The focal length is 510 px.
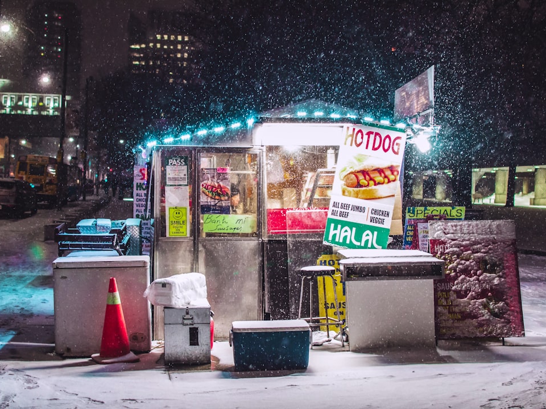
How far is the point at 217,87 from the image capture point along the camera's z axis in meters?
26.3

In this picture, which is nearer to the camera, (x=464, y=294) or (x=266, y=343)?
(x=266, y=343)

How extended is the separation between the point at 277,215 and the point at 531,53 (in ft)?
57.5

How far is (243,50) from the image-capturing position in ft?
80.2

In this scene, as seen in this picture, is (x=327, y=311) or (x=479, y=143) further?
(x=479, y=143)

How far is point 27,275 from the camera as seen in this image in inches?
434

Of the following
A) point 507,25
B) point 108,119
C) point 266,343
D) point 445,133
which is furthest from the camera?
point 108,119

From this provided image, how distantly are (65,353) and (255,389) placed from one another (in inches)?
93.5

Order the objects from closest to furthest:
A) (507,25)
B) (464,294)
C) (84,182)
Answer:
(464,294)
(507,25)
(84,182)

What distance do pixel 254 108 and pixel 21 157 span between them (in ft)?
63.6

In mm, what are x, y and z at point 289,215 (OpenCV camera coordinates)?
(220, 143, 6938)

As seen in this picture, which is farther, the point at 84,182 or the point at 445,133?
the point at 84,182

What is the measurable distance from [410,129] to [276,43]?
16.8 m

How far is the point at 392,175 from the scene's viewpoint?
22.7 ft

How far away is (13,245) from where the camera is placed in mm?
15785

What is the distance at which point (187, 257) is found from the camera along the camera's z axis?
265 inches

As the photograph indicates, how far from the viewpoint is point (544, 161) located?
38.5 m

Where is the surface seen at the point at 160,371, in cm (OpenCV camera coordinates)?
(-117, 173, 527)

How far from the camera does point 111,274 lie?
584 cm

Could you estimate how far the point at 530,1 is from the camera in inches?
757

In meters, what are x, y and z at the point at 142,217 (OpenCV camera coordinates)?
(-3.36, 0.34, 13.11)

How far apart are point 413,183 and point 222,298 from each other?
60969 millimetres

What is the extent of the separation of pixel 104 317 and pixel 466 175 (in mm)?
21695
